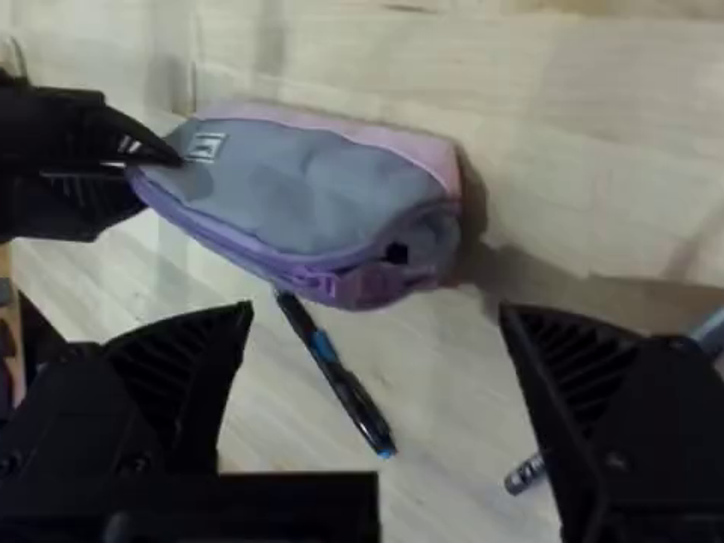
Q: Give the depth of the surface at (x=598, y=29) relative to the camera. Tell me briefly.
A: The range from the camera to the surface at (x=598, y=29) is 8.6in.
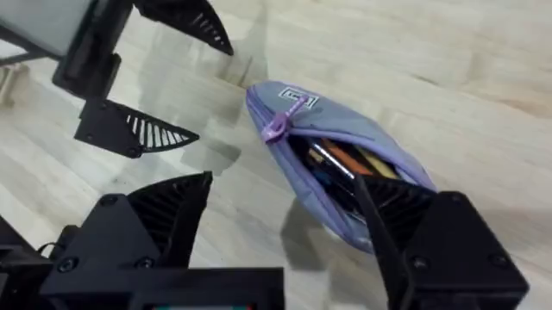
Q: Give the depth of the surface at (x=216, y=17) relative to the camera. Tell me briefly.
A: The range from the camera to the surface at (x=216, y=17) is 12.4in.
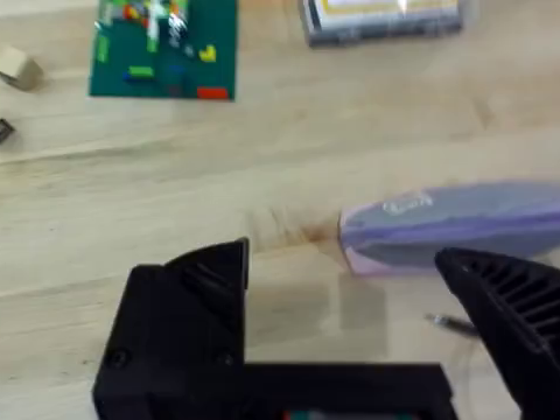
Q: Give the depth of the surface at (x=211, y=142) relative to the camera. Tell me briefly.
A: The range from the camera to the surface at (x=211, y=142) is 18.1in.
